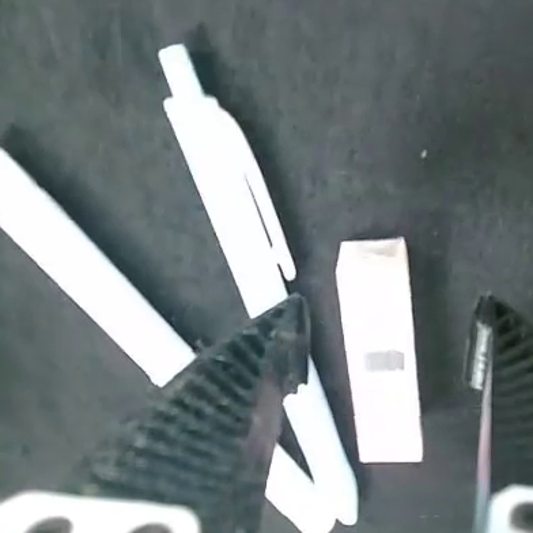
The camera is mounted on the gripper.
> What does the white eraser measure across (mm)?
16
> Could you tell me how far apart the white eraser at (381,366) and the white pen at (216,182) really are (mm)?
59
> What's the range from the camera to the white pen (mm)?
142
